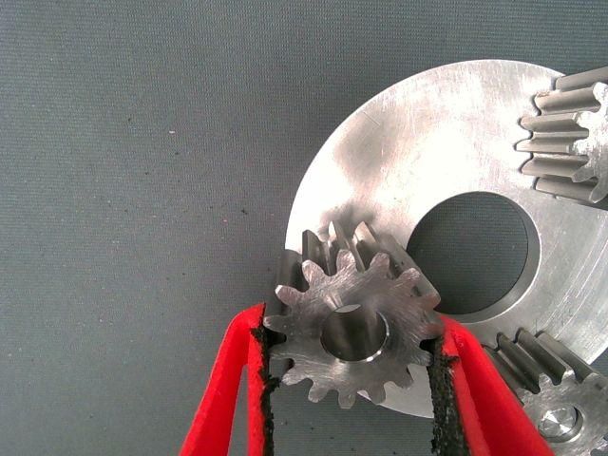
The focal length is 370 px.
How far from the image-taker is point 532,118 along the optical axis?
112mm

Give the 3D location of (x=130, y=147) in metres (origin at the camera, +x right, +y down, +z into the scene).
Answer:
(-0.062, -0.029, 0.128)

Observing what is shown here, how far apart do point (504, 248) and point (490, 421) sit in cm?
8.4

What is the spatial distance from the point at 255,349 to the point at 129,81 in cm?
10.0

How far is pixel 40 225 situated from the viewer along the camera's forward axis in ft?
0.438

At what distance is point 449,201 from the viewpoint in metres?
0.132

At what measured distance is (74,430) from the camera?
0.155 meters

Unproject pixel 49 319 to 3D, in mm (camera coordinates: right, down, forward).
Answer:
(-102, 34, 142)

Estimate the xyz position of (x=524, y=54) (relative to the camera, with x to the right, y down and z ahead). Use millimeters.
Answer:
(72, -60, 123)

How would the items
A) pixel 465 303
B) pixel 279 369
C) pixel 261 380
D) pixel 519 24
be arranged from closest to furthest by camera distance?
pixel 261 380 → pixel 279 369 → pixel 519 24 → pixel 465 303

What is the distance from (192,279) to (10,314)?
2.87 inches

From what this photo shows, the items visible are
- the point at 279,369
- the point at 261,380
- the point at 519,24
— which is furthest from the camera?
the point at 519,24

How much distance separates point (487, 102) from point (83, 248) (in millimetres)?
150

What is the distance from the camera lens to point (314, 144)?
129 mm

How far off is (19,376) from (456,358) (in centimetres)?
16.8

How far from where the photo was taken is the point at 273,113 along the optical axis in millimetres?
126

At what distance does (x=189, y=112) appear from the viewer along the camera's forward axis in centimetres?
12.5

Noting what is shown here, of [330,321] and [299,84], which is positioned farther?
[299,84]

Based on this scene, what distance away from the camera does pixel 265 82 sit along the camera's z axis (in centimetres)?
12.4

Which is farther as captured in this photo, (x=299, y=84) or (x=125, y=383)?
(x=125, y=383)

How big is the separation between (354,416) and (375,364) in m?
0.085

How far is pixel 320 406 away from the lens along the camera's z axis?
6.17 inches

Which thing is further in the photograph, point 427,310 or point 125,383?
point 125,383
